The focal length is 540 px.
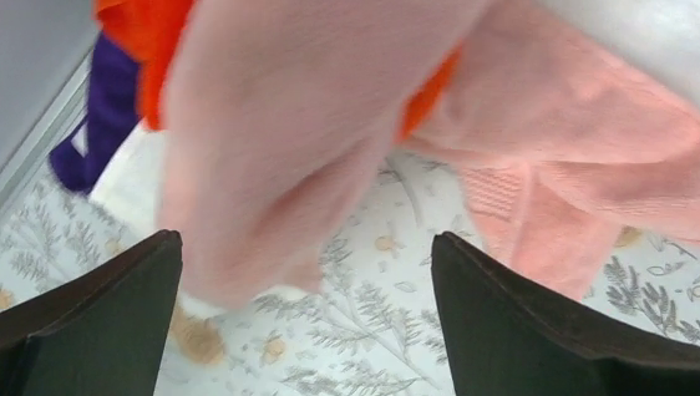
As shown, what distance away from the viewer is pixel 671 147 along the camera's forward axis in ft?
0.87

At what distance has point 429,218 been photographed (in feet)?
1.05

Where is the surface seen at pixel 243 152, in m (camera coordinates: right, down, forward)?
(-0.039, -0.017, 0.192)

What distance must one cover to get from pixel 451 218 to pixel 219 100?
0.587 ft

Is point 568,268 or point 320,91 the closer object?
point 320,91

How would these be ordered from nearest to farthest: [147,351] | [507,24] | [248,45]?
[147,351], [248,45], [507,24]

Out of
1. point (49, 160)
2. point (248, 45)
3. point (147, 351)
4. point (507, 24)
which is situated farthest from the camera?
point (49, 160)

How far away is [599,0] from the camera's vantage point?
0.895ft

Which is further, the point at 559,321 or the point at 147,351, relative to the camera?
the point at 147,351

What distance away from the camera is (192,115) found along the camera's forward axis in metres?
0.18

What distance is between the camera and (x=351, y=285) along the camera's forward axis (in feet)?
1.09

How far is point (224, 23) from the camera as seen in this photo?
0.549 ft

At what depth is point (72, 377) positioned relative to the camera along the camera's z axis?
8.4cm

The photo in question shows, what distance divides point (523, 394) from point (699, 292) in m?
0.27

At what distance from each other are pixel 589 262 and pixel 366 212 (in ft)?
0.42

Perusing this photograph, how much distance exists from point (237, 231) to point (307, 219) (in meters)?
0.03

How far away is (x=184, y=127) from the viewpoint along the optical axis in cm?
18.7

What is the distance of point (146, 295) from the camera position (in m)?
0.12

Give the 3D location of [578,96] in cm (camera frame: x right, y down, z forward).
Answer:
(11.2, -5.0, 26.9)

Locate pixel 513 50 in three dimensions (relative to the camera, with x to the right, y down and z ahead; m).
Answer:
(0.084, -0.076, 0.278)

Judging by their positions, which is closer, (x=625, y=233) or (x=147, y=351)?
(x=147, y=351)

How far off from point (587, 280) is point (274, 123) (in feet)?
0.71

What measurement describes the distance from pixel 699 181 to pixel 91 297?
291 millimetres
